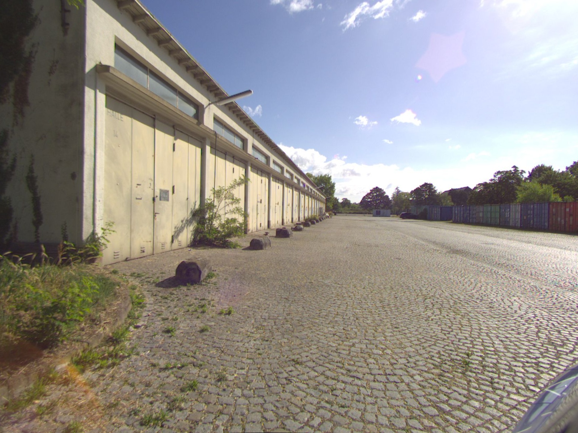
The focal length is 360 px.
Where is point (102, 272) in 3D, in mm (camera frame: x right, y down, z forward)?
(-3555, 1027, 6644)

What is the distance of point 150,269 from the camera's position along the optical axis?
7327mm

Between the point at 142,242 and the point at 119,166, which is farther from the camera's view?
the point at 142,242

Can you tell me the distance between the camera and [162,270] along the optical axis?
7.09 m

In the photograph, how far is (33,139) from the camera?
6.70 metres

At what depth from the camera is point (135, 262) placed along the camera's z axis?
812 centimetres

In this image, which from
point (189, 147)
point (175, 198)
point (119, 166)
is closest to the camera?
point (119, 166)

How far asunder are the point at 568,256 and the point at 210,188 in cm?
1331

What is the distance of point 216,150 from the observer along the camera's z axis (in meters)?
14.2

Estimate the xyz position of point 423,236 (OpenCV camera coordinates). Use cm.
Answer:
(854, 123, 2352)

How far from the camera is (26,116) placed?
6707mm

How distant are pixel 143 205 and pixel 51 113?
290 centimetres

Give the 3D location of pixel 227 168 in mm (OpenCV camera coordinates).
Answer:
(-2712, -2041, 15635)

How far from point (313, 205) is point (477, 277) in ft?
184

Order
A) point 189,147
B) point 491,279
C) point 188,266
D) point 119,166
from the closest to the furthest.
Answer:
point 188,266
point 119,166
point 491,279
point 189,147

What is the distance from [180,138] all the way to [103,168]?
3.83 meters

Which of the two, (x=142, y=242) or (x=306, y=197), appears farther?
(x=306, y=197)

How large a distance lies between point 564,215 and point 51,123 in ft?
127

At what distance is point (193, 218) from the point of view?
1197cm

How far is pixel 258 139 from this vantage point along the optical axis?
67.5ft

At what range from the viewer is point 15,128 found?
6.75m

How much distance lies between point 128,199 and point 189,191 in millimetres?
3476

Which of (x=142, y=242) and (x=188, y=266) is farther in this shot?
(x=142, y=242)
